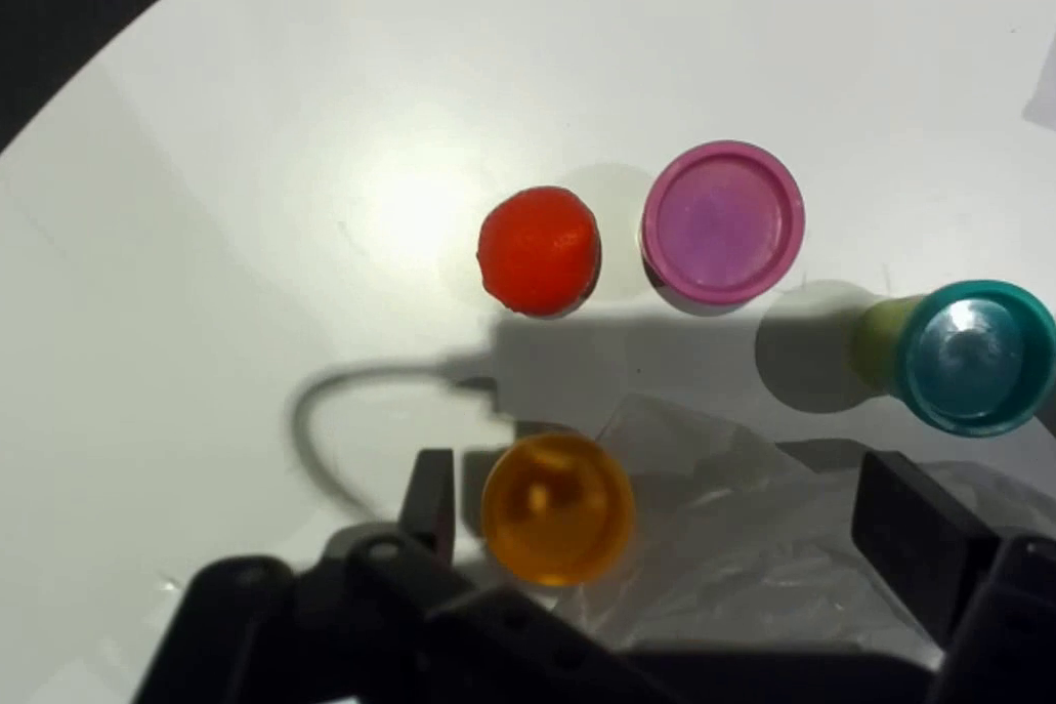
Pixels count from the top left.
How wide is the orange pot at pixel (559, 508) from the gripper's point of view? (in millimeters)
50 millimeters or so.
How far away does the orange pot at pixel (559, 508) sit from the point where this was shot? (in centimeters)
I'd estimate 24.6 centimeters.
